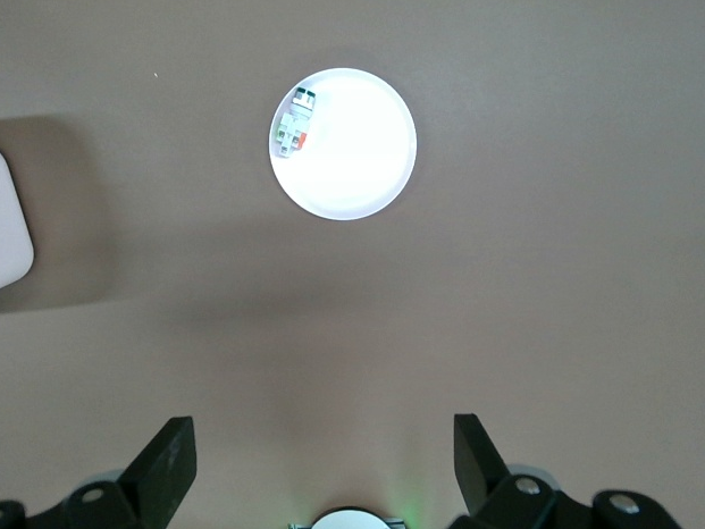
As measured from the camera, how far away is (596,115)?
54.3 cm

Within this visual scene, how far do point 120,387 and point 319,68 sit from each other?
21.20 inches

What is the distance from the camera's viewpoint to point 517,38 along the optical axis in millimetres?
525

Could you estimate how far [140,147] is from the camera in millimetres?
569

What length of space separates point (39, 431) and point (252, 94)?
2.003 feet

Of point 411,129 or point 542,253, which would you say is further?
point 542,253

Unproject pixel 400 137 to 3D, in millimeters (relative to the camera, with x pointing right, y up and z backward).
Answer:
(60, 159, -551)

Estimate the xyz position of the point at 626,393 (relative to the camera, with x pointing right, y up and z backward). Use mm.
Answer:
(400, -189, -636)

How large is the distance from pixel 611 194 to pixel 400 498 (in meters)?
0.55

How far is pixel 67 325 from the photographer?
0.63 m

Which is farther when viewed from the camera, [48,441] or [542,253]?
[48,441]

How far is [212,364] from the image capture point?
0.64 meters

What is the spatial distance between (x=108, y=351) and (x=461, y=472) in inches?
25.30

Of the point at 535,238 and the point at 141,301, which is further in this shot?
the point at 141,301

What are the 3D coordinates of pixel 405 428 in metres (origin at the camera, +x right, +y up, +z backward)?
(0.080, -0.247, -0.660)

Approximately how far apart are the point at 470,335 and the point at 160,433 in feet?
1.76

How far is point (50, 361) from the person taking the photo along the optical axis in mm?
648

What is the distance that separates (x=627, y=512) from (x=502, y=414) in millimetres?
607

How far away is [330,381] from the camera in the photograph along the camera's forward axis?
0.64 m

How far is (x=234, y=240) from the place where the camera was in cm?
59.6

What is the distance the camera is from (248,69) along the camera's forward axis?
0.54 meters
